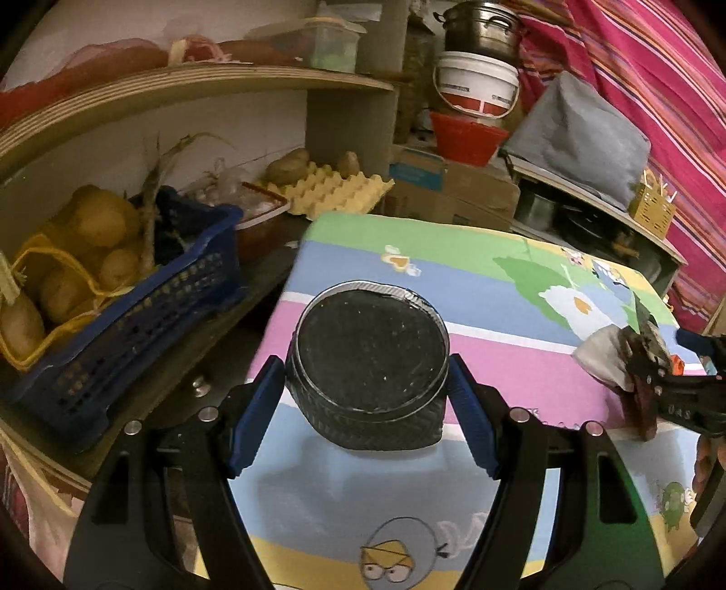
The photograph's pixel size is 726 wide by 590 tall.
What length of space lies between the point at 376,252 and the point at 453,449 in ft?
0.780

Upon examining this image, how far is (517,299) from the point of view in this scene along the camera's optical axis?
0.293 metres

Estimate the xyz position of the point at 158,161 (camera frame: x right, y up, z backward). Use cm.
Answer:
(-34.9, 21.7, -34.7)

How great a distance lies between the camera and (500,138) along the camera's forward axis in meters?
0.635

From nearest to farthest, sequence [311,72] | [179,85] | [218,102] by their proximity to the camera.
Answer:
[179,85] → [311,72] → [218,102]

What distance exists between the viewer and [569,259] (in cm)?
36.7

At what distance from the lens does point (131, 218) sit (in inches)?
10.86

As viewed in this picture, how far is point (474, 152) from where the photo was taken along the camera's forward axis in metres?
0.660

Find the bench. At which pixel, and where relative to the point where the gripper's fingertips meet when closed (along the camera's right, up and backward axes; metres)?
[499,291], offset (0.160, 0.032, -0.170)

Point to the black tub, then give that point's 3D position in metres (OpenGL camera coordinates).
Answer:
(369, 359), at (0.002, -0.024, -0.093)

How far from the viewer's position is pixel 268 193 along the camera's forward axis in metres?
0.450

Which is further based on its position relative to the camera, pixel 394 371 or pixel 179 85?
pixel 179 85

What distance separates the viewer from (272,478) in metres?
0.138

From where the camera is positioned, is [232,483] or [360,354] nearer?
[360,354]

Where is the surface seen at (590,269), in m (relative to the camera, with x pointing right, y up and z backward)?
(0.391, 0.033, -0.363)

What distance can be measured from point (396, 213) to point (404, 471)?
0.719m

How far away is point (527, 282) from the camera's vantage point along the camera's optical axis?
31.9 centimetres

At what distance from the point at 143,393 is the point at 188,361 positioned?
7.4cm

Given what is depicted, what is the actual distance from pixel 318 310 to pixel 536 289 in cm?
31.7
